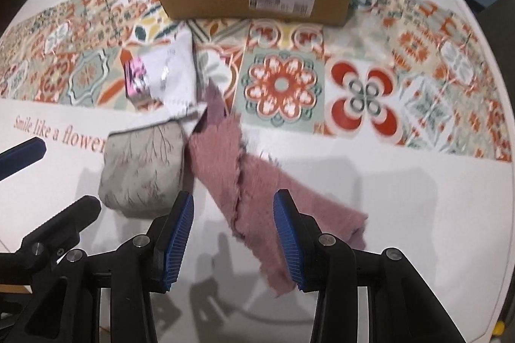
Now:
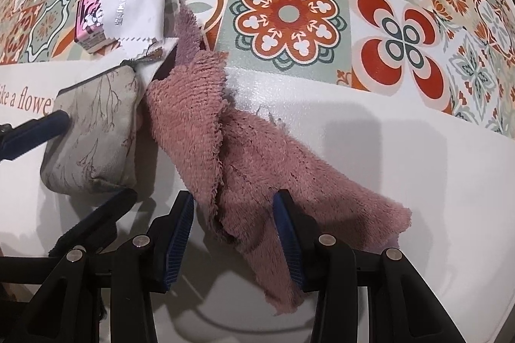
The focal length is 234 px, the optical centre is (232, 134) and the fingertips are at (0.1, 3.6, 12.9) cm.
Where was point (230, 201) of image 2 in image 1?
[243, 213]
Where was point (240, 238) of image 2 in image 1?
[251, 242]
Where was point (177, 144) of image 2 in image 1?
[210, 175]
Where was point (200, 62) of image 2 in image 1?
[224, 122]
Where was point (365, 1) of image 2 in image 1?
[337, 69]
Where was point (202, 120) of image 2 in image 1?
[227, 160]
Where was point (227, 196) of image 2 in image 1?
[241, 210]
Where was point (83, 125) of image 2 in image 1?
[139, 160]
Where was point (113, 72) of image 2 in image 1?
[163, 125]
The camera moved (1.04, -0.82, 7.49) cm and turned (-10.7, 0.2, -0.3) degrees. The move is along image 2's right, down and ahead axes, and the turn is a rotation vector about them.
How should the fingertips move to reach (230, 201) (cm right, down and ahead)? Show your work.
In image 1: (243, 213)
Lens distortion: too large to triangulate
Estimated depth ≈ 12.3 cm
Right of the camera = (x − centre x) × depth ÷ focal length = (230 − 232) × 12.3 ÷ 234 = -0.1 cm
Down from the camera = (y − centre y) × depth ÷ focal length = (201 − 134) × 12.3 ÷ 234 = 3.5 cm
Offset = (right, down, depth) − fingertips = (-0.1, 3.5, 12.3) − (0.1, 3.6, 12.9) = (-0.2, -0.1, -0.6) cm
If I closed now, would that point be between the fingertips? yes
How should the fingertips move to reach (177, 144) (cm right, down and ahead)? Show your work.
In image 1: (210, 175)
Lens distortion: small
Without the rotation = (210, 175) rotated by (10.7, -0.2, 0.3) degrees = (209, 131)
Shift in x = 209 − 177 = 32 px
Pixels from centre = 209 − 232 = -23 px
Depth = (focal length × move right − pixels from centre × move ahead) ÷ shift = (234 × 1.04 − (-23) × 7.49) ÷ 32 = (243.36 − (-172.27)) ÷ 32 = 415.63 ÷ 32 = 13.0 cm
Right of the camera = (x − centre x) × depth ÷ focal length = (177 − 232) × 13.0 ÷ 234 = -3.1 cm
Down from the camera = (y − centre y) × depth ÷ focal length = (144 − 134) × 13.0 ÷ 234 = 0.6 cm
Offset = (right, down, depth) − fingertips = (-3.1, 0.6, 13.0) − (0.1, 3.6, 12.9) = (-3.2, -3.0, 0.1) cm
If I closed now, would that point be between the fingertips? no
